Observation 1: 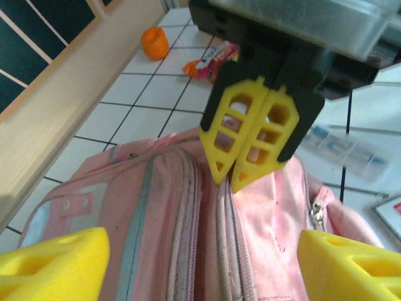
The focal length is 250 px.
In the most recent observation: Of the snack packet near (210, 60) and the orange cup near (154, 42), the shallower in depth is the snack packet.
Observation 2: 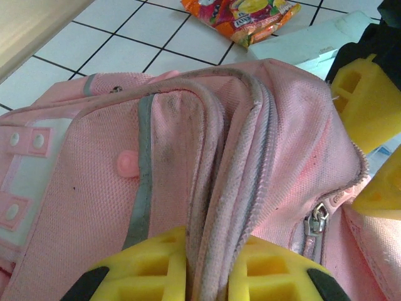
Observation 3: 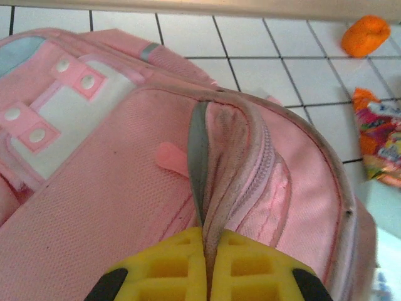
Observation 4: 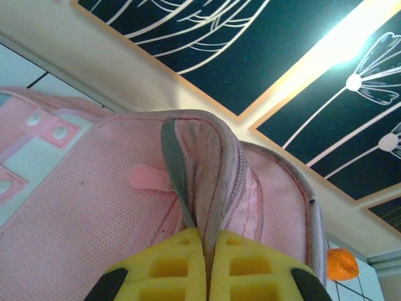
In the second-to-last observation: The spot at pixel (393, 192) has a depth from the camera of 32.1 centimetres.
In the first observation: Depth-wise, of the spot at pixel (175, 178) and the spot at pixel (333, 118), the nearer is the spot at pixel (175, 178).
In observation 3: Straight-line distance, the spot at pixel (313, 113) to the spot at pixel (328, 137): 4.3 centimetres.
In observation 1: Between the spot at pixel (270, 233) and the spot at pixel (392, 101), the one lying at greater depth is the spot at pixel (392, 101).
